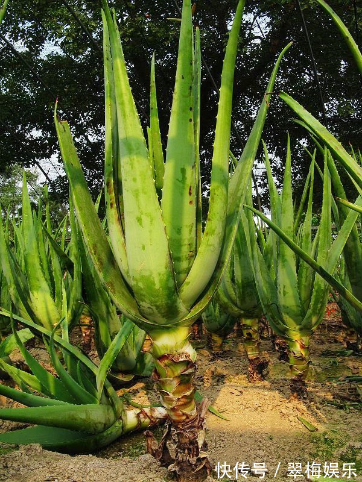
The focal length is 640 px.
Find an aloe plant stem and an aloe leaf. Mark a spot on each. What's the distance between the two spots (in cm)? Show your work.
Aloe plant stem: at (178, 402), depth: about 110.8 cm
Aloe leaf: at (142, 203), depth: about 107.0 cm
Difference across the image: about 34.6 cm
Depth difference = 110.8 - 107.0 = 3.8 cm
Straight-line distance = sqrt(difference across the image^2 + depth difference^2) = sqrt(34.6^2 + 3.8^2) = 34.8 cm
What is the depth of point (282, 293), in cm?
148.7
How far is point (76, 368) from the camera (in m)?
1.32
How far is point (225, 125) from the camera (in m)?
1.14
